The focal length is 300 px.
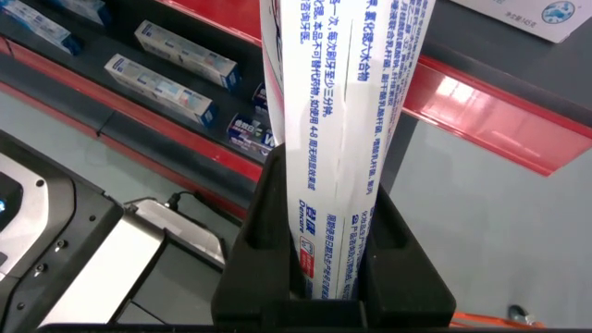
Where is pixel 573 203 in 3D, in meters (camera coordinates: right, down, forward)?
(1.029, 0.140, 1.108)

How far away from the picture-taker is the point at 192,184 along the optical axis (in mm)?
1167

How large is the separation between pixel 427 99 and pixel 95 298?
296 millimetres

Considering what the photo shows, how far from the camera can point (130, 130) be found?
1170 mm

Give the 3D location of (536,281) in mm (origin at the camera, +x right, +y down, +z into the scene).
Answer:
(850, 405, 1051)

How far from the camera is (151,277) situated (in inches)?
10.04

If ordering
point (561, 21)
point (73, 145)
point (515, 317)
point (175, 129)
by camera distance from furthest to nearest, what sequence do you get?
point (73, 145) > point (515, 317) > point (175, 129) > point (561, 21)

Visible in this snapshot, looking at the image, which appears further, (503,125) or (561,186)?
(561,186)

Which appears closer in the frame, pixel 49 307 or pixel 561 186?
pixel 49 307

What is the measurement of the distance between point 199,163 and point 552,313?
1.348 meters

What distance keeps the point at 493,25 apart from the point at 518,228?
117.2 centimetres

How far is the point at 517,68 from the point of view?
0.595 ft

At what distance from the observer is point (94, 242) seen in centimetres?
28.2

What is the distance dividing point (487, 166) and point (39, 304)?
129.0 cm

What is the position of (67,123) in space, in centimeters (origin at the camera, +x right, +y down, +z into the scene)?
(-92.9, -17.5, 123.6)

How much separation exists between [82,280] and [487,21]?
0.359 meters

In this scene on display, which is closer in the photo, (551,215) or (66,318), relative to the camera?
(66,318)

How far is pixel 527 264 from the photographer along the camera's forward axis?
3.493ft

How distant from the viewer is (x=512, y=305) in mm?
1036

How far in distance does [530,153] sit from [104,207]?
1.178 ft

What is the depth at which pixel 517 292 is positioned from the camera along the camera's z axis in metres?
1.045

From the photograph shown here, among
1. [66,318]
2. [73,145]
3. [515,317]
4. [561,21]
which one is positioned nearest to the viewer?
[561,21]

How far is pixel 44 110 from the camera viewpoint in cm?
123.5
